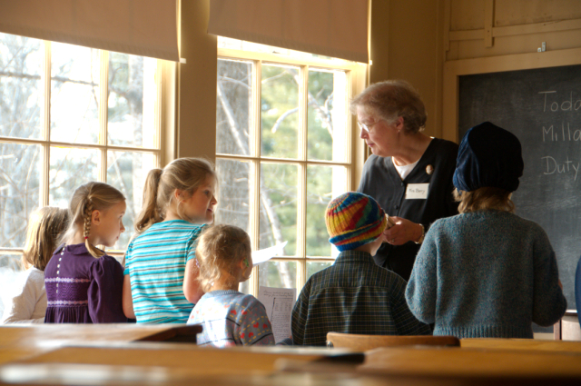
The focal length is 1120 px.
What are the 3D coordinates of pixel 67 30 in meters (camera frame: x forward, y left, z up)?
(5.17, 1.03, 0.75)

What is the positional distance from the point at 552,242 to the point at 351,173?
1377 mm

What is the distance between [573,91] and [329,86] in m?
1.57

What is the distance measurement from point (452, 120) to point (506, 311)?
16.7ft

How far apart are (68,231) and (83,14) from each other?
1.23 metres

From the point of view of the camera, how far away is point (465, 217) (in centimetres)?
305

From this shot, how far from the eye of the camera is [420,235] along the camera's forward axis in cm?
439

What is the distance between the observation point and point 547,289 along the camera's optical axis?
293cm

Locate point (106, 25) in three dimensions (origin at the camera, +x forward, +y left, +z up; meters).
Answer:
(5.41, 0.89, 0.81)

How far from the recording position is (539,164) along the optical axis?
7.27m

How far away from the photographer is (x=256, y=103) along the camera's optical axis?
6.83 meters

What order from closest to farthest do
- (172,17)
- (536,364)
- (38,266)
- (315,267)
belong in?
(536,364), (38,266), (172,17), (315,267)

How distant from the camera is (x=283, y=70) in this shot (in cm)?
706

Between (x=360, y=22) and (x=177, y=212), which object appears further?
(x=360, y=22)

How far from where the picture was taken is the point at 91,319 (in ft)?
14.1

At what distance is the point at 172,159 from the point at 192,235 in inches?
87.0

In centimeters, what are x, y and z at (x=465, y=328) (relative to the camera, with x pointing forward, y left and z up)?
(294, -46, -36)

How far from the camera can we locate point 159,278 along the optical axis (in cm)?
393

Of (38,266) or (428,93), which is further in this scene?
(428,93)

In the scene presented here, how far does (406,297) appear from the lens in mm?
3178

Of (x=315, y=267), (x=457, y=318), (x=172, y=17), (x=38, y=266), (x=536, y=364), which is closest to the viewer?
(x=536, y=364)

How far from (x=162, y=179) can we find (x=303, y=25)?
2.58 metres

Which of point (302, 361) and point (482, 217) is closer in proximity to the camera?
point (302, 361)
